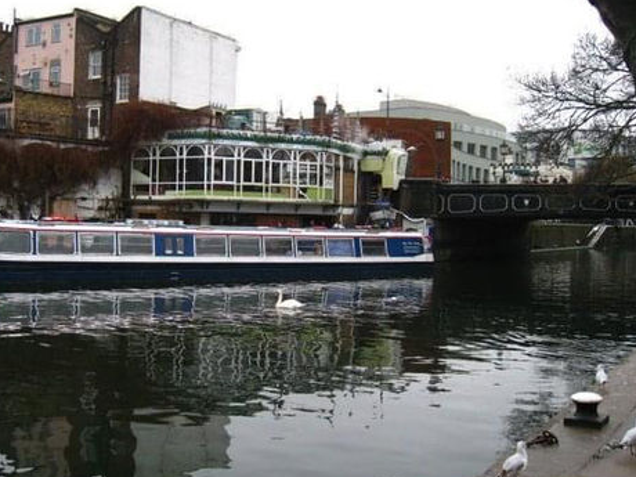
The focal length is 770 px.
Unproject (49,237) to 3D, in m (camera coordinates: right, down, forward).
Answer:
(-10.27, -0.05, 28.82)

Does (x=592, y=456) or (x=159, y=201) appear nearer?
(x=592, y=456)

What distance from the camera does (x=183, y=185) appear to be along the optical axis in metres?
40.9

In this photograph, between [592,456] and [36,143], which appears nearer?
[592,456]

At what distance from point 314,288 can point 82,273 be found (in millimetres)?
9316

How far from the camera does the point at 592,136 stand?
68.4 feet

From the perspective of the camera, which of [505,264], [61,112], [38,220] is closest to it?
[38,220]

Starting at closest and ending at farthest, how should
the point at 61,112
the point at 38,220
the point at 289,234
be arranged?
the point at 38,220 → the point at 289,234 → the point at 61,112

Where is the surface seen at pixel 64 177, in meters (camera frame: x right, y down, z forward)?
(-13.00, -3.11, 38.65)

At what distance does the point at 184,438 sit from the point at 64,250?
20.3 m

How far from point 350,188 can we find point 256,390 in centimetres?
3416

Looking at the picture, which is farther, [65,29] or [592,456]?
[65,29]

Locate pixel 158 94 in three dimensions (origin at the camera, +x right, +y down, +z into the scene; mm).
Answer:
(-9279, -8355, 43921)

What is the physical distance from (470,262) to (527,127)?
109ft

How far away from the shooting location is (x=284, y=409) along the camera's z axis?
1239 centimetres

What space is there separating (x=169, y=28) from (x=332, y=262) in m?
18.7

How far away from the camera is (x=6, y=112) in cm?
4087

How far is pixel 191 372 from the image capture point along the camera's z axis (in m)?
14.7

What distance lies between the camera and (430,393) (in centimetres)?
1394

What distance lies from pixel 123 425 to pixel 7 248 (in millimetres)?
19252

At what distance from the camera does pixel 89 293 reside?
26.3 metres

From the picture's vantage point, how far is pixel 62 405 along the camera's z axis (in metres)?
12.0

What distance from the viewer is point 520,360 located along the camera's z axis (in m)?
17.6
